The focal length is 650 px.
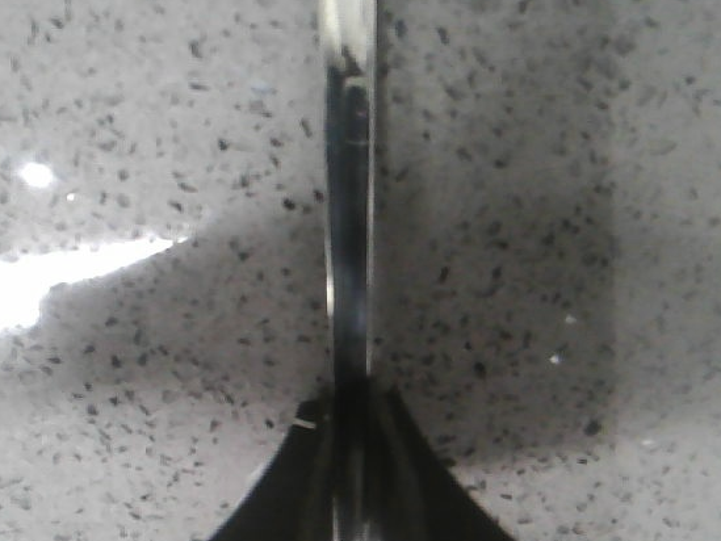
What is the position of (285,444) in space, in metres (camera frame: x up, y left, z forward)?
(-0.025, 0.011, 0.093)

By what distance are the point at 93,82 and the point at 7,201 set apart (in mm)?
25

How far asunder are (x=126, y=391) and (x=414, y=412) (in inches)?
2.12

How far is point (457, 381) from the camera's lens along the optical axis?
0.123 meters

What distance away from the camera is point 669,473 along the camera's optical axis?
134mm

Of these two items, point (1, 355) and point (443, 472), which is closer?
point (443, 472)

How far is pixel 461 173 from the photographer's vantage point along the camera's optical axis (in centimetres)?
11.1

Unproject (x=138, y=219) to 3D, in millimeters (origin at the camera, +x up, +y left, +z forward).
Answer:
(9, 38, 109)

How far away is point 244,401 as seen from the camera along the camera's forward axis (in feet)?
0.395

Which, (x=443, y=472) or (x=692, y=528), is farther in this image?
(x=692, y=528)

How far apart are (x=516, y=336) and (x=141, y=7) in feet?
0.278

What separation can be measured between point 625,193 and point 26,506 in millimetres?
125

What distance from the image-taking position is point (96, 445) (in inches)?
4.73

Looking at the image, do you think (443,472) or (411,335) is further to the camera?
(411,335)

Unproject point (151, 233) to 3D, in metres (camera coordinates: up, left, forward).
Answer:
(0.006, 0.036, 0.109)

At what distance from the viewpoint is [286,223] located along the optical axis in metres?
0.111

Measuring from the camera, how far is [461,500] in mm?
81

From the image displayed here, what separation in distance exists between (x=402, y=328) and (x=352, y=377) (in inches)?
0.51

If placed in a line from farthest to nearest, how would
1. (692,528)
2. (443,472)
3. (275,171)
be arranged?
(692,528) → (275,171) → (443,472)

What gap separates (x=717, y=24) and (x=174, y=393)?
11.2 cm

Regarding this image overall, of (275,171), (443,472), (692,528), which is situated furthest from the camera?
(692,528)

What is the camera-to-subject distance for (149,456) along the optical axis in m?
0.122

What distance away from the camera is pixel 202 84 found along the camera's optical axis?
0.338 ft
